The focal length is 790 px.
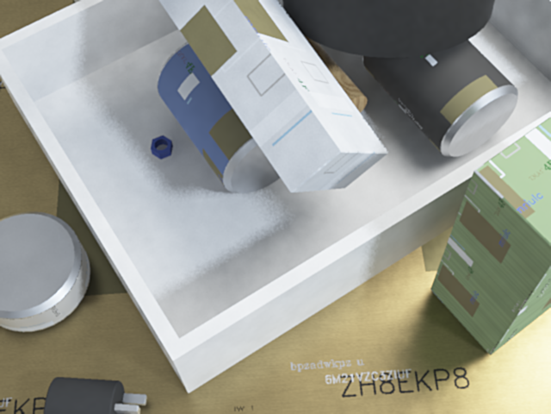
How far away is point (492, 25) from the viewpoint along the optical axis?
703 millimetres

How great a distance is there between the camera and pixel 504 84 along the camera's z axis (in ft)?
1.926

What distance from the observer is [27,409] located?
55.6 cm

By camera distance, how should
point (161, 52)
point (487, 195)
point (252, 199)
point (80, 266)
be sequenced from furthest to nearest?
point (161, 52), point (252, 199), point (80, 266), point (487, 195)

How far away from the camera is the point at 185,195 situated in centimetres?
63.0

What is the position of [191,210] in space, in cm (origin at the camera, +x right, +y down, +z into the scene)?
(-6.6, 0.2, 62.4)

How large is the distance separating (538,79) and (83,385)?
44.2cm

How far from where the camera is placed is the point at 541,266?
43.6 centimetres

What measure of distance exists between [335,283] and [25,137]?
296mm

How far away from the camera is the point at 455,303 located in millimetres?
563

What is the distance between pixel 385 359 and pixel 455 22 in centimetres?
24.3

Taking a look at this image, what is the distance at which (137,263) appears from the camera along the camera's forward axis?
603 millimetres

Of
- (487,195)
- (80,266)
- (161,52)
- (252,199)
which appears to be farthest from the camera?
(161,52)

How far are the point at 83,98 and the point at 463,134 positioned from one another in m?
0.319

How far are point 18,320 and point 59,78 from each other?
8.73 inches

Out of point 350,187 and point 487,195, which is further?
point 350,187

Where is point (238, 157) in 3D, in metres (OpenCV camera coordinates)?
(-0.026, -0.036, 0.571)

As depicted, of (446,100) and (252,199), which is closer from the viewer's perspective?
(446,100)

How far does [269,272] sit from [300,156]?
0.132m

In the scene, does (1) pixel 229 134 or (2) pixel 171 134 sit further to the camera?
(2) pixel 171 134

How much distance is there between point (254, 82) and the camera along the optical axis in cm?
50.5

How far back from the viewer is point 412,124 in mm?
656

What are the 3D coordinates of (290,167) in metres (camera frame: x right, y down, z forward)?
(0.009, -0.025, 0.497)
